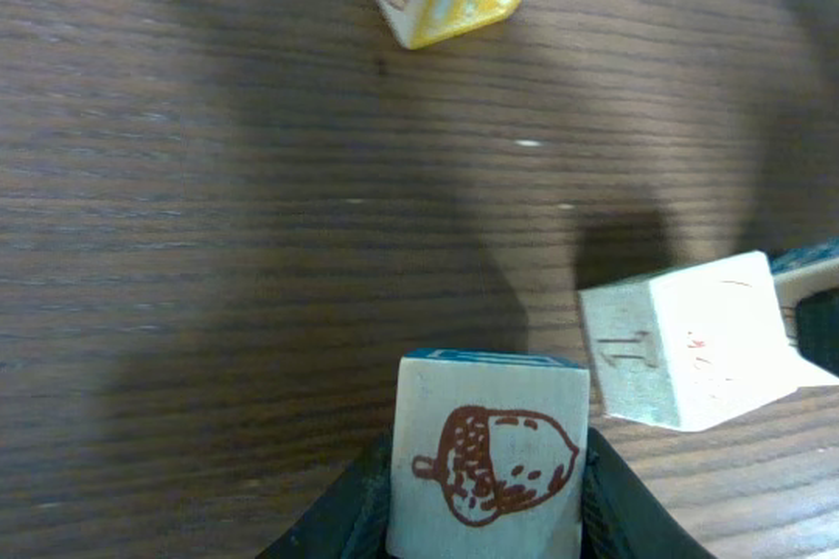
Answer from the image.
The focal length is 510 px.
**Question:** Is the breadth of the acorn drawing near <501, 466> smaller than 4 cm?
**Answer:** Yes

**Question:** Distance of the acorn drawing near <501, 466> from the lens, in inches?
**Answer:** 3.0 in

